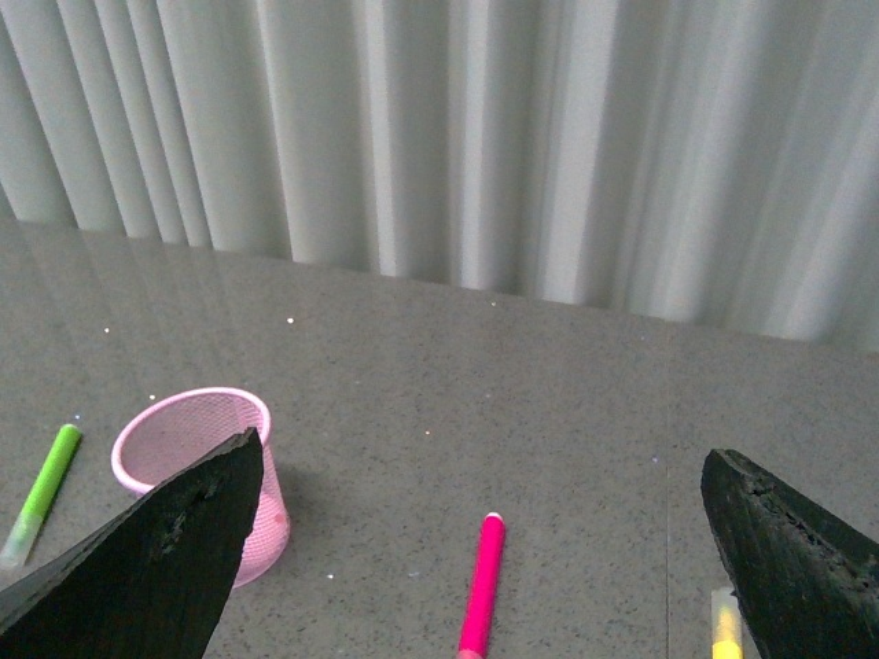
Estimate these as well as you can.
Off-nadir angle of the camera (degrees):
58 deg
